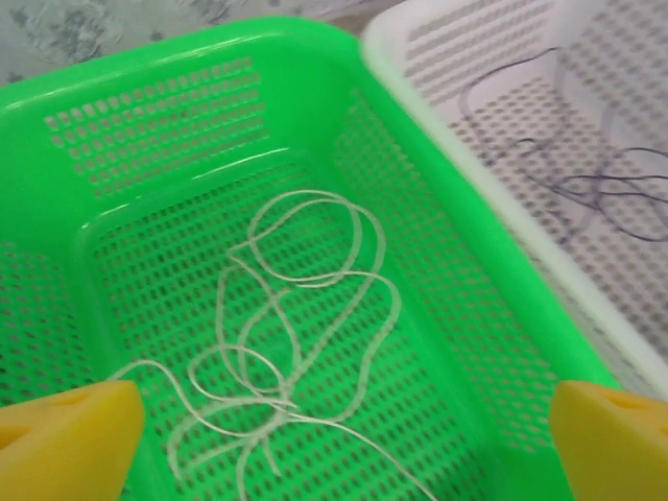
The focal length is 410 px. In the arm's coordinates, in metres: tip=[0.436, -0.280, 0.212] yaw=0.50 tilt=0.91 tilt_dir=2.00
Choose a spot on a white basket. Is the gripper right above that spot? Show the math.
White basket: at (428, 47)
Spot straight below the gripper: (318, 434)
Error right in the picture ~ 0.072 m
Error up in the picture ~ 0.256 m
Picture right, in the arm's axes = (cos(yaw), sin(yaw)) = (cos(0.50), sin(0.50)) = (0.878, 0.479)
Picture up, in the arm's axes = (-sin(yaw), cos(yaw)) = (-0.479, 0.878)
Move = error right * picture right + error up * picture up = 0.072 * (0.878, 0.479) + 0.256 * (-0.479, 0.878) = (-0.059, 0.259) m
Goal = tip + move = (0.436, -0.280) + (-0.059, 0.259) = (0.377, -0.021) m
Length of the move = sqrt((-0.059)**2 + 0.259**2) = 0.266 m
Lined up (within 0.02 m)? 0.266 >= 0.02, so no
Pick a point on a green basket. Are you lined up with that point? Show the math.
Green basket: at (144, 156)
Spot straight below the gripper: (318, 434)
Error right in the picture ~ -0.127 m
Error up in the picture ~ 0.176 m
Picture right, in the arm's axes = (cos(yaw), sin(yaw)) = (cos(0.50), sin(0.50)) = (0.878, 0.479)
Picture up, in the arm's axes = (-sin(yaw), cos(yaw)) = (-0.479, 0.878)
Move = error right * picture right + error up * picture up = -0.127 * (0.878, 0.479) + 0.176 * (-0.479, 0.878) = (-0.196, 0.094) m
Goal = tip + move = (0.436, -0.280) + (-0.196, 0.094) = (0.240, -0.186) m
Length of the move = sqrt((-0.196)**2 + 0.094**2) = 0.217 m
Lined up (within 0.02 m)? 0.217 >= 0.02, so no
